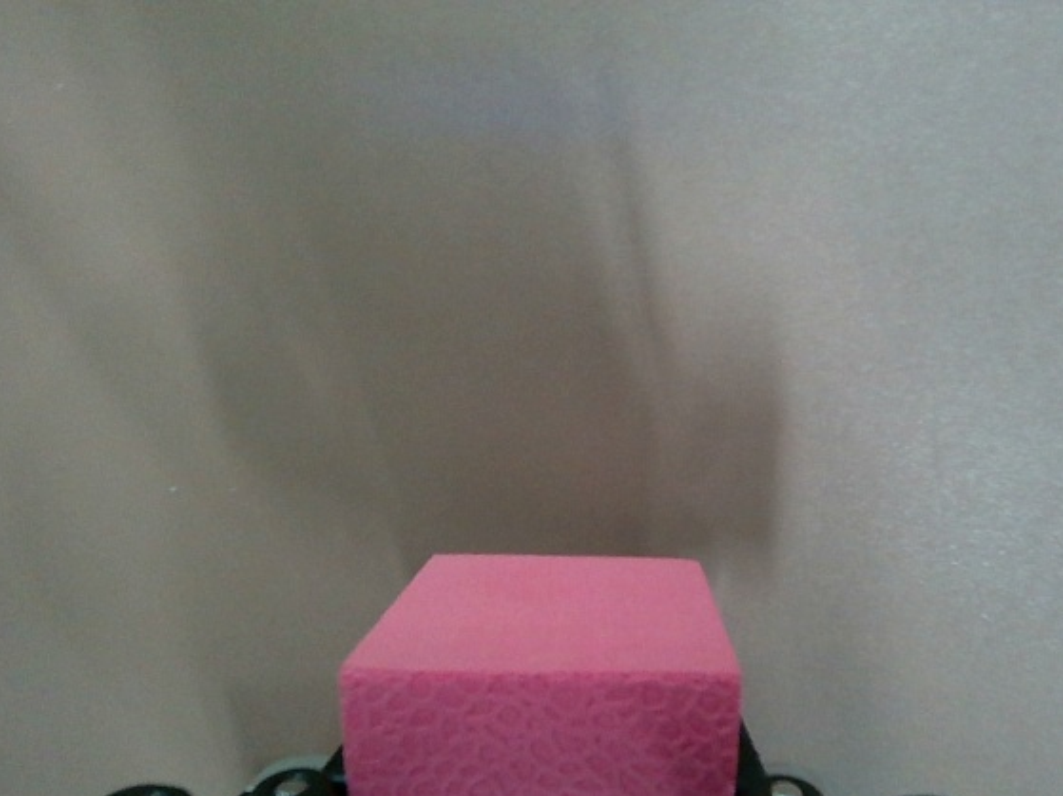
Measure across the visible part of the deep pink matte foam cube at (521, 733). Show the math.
True size: about 5.8 cm
Edges: (345, 733), (736, 733)
Apparent size = 736 - 345 = 391 px
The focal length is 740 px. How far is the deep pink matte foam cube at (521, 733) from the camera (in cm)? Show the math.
Distance from the camera = focal length * true size / apparent size = 740 * 5.8 / 391 = 11.0 cm
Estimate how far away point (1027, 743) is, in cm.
18.3
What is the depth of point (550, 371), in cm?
18.1
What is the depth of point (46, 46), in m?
0.18
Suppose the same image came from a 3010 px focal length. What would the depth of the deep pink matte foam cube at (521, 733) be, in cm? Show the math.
Distance from the camera = focal length * true size / apparent size = 3010 * 5.8 / 391 = 44.6 cm
